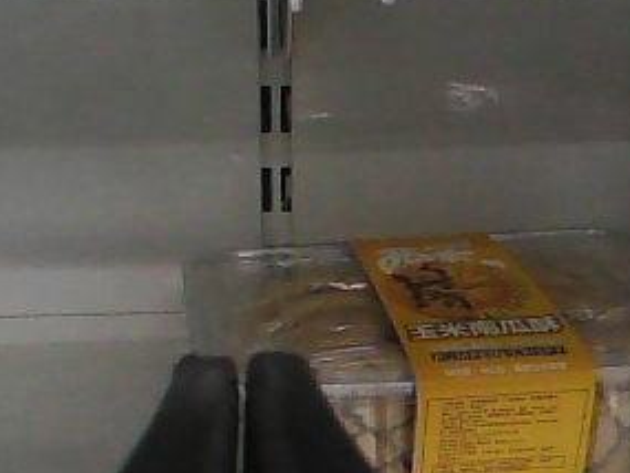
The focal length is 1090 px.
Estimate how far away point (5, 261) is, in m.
0.647
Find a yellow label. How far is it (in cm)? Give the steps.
Location: (507, 374)
Endpoints: (417, 392), (588, 354)
Size in pixels = √((588 - 417)² + (392 - 354)²) = 175 px
Physical size ≈ 7.2 cm
Distance from the camera = focal length · physical size / size in pixels = 1090 · 7.2 / 175 = 44.8 cm
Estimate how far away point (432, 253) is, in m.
0.539
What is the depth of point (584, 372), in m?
0.432
